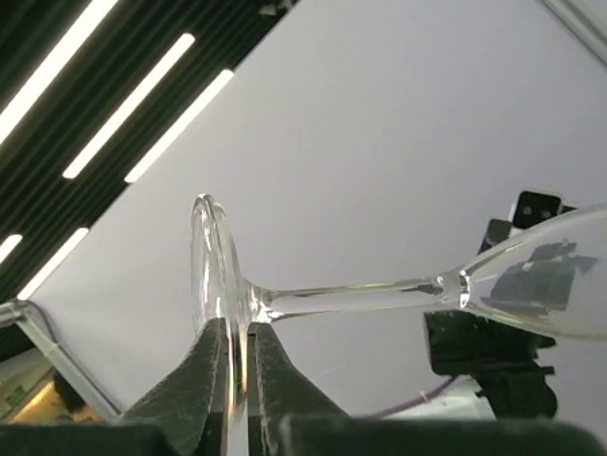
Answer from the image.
- pixel <199, 422> or pixel <94, 361> farther away: Pixel <94, 361>
- more distant: pixel <541, 59> or pixel <95, 168>: Pixel <95, 168>
- distance between pixel <199, 422> and pixel <348, 361>: 88.2 cm
